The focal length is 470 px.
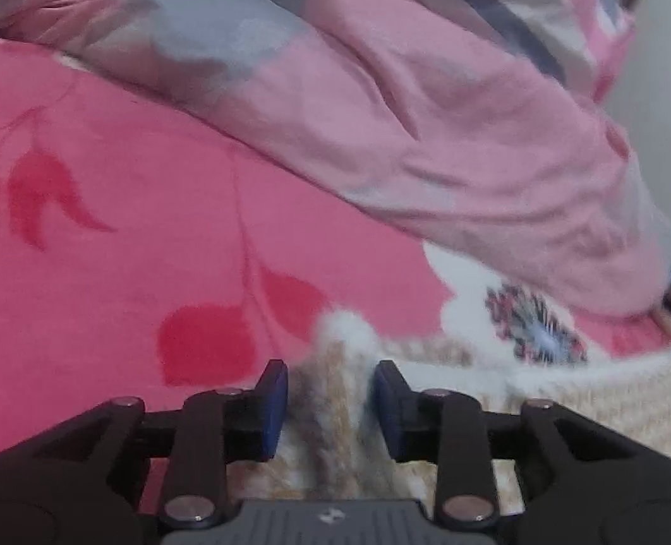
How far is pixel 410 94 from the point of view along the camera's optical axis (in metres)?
0.423

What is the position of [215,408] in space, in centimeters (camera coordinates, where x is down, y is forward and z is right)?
(2.8, 9.3, -2.5)

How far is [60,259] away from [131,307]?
0.039 meters

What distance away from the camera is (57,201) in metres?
0.197

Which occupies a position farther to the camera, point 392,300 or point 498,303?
point 498,303

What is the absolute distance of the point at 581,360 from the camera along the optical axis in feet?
1.215

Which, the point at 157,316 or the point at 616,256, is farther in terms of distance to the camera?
the point at 616,256

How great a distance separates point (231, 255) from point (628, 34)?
802mm

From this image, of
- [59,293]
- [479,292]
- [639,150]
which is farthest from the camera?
[639,150]

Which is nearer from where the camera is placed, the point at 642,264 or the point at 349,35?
the point at 349,35

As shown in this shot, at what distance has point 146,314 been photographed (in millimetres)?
177

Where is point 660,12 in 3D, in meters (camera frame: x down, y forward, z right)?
(-1.107, 1.443, 1.410)

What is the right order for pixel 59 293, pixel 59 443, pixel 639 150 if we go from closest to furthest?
pixel 59 443 → pixel 59 293 → pixel 639 150

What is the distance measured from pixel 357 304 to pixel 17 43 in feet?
1.142

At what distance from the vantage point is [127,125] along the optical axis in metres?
0.284

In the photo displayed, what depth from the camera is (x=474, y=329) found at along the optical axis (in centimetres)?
31.2

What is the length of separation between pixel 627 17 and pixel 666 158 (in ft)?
3.617

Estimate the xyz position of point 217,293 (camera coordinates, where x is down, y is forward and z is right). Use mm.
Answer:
(10, 209, -53)

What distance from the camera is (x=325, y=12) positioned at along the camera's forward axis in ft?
1.326

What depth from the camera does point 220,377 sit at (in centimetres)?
17.2

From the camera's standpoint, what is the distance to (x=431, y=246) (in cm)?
37.5

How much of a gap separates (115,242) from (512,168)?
14.92 inches

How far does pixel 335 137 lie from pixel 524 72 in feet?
0.877
